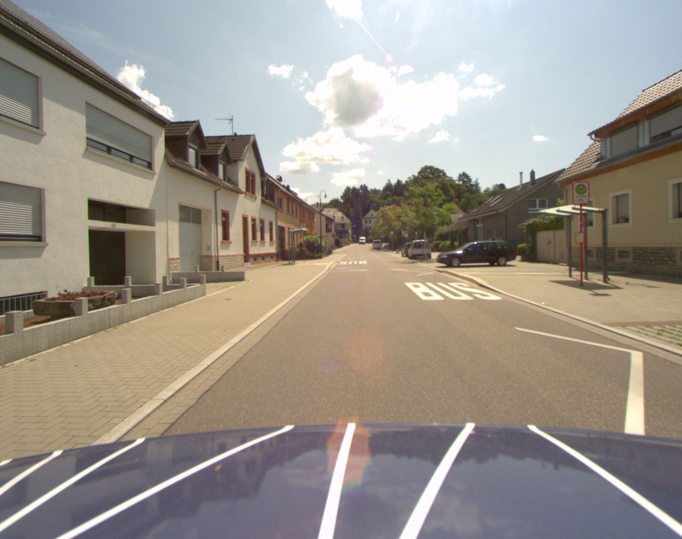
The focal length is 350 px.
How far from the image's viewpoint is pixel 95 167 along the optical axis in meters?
10.9

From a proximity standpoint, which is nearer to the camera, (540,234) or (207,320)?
(207,320)

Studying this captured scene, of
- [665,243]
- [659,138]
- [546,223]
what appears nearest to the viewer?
[659,138]

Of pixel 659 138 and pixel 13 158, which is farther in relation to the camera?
pixel 659 138

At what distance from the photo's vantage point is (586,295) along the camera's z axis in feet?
27.7

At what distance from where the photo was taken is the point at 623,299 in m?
7.77

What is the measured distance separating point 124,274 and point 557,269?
17206 millimetres

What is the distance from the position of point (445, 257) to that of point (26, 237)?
60.1 ft

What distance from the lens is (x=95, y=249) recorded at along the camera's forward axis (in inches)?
494

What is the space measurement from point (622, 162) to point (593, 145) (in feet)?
12.2

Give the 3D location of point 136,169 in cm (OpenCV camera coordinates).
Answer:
(-729, -361, 1263)

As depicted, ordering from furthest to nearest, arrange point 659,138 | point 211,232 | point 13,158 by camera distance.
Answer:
point 211,232 > point 659,138 > point 13,158

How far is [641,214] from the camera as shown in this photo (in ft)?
46.1

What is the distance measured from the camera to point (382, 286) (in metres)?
11.6

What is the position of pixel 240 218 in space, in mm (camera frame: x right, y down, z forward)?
(-6462, -3353, 22789)

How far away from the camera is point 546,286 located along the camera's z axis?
10097mm

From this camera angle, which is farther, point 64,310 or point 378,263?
point 378,263

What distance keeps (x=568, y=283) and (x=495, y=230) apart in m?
29.1

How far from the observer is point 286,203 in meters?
35.4

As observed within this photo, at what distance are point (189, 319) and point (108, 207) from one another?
6.63m

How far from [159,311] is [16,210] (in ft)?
14.4

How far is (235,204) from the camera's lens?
2191cm

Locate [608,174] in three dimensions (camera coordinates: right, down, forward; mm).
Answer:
(12539, -4424, 15780)
